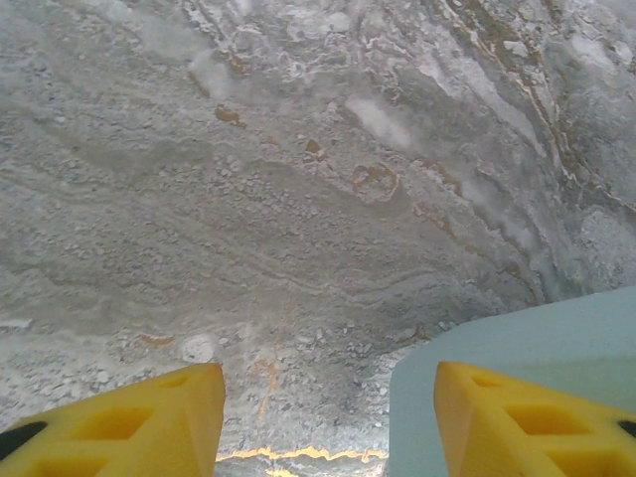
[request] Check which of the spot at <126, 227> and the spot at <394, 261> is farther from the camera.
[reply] the spot at <394, 261>
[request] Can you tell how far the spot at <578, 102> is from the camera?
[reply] 8.6 in
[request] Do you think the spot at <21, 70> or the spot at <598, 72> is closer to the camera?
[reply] the spot at <21, 70>
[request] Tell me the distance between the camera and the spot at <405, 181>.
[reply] 6.7 in
